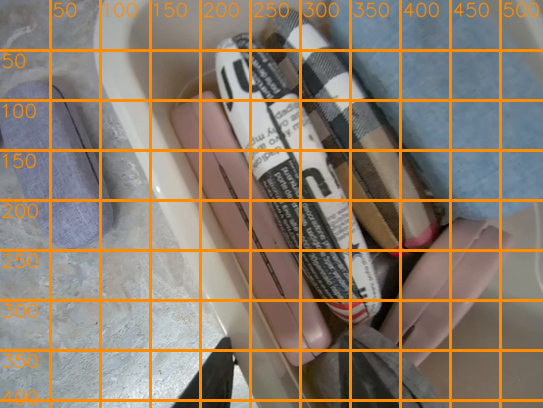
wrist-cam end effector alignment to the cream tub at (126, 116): Left: 74 mm, up: 79 mm.
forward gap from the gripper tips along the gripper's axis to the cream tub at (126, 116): 51 mm.
